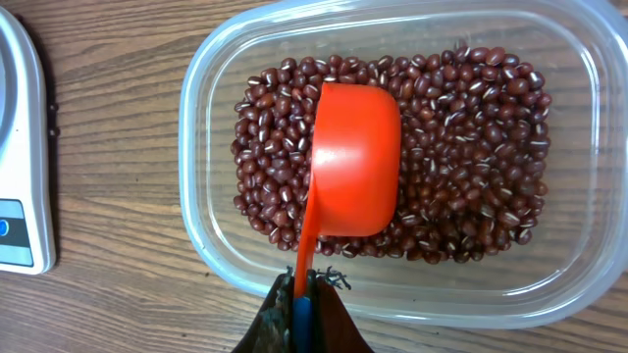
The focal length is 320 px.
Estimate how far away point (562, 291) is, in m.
0.16
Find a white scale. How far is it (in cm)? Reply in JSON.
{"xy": [26, 243], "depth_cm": 24.6}
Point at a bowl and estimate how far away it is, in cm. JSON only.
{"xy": [526, 287], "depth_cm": 16.4}
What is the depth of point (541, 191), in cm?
12.7
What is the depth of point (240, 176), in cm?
15.7
